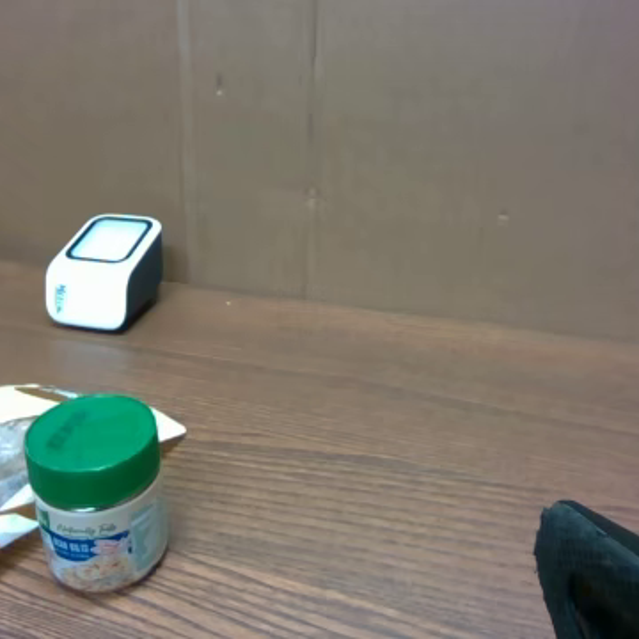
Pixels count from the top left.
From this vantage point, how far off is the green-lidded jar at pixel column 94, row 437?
Maybe 11.3 in.
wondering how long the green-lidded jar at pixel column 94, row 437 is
Best guess, 3.9 in.
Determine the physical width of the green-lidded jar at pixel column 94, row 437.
About 2.4 in across.
